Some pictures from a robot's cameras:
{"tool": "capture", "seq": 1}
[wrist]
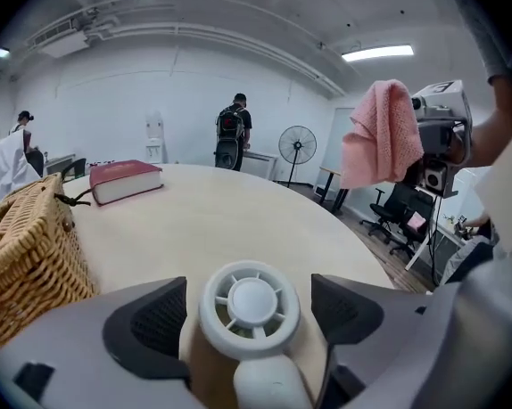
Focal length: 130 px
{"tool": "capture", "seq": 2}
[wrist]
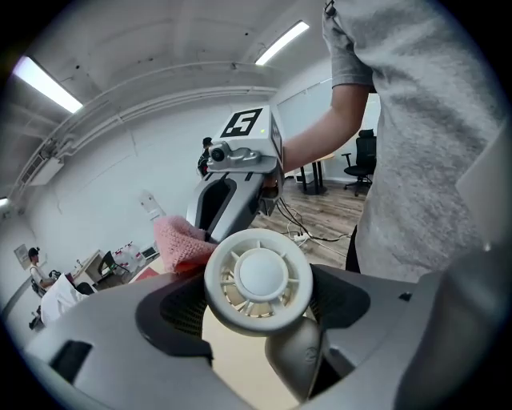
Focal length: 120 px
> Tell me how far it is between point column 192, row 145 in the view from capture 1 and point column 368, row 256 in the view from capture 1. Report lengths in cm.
Approx. 284.3 cm
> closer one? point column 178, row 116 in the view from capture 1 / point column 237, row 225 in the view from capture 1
Point column 237, row 225 in the view from capture 1
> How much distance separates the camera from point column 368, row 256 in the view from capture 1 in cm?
Approx. 20.1 cm
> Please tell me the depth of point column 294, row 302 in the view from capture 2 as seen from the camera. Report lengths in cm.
Approx. 6.8 cm
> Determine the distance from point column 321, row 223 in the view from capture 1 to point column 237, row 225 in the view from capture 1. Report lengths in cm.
Approx. 19.5 cm
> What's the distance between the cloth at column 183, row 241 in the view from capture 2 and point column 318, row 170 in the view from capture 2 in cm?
Approx. 303.9 cm
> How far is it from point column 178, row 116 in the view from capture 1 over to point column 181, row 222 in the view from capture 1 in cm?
Approx. 274.6 cm
